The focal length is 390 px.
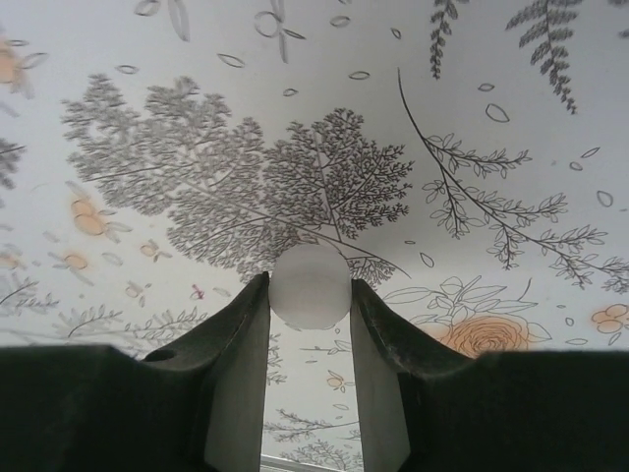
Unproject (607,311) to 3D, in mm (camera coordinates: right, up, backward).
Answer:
(122, -32, -160)

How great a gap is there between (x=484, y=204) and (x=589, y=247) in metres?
0.046

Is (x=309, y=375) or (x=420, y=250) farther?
(x=309, y=375)

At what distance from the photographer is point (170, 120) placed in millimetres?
126

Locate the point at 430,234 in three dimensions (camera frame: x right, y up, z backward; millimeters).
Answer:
(43, 0, -145)

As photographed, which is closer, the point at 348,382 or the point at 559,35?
the point at 559,35

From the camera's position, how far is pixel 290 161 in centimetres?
13.2

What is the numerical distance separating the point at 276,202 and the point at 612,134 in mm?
110

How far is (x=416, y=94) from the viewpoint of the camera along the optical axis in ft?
0.381

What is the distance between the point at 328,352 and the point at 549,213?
11.4 centimetres

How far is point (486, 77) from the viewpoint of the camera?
0.367 feet

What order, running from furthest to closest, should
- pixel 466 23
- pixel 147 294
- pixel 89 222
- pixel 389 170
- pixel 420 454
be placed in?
pixel 147 294, pixel 89 222, pixel 389 170, pixel 466 23, pixel 420 454

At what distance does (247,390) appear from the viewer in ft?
0.306

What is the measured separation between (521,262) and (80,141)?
168 millimetres

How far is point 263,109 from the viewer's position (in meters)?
0.122

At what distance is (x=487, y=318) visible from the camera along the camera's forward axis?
168 mm

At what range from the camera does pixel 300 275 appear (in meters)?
0.137
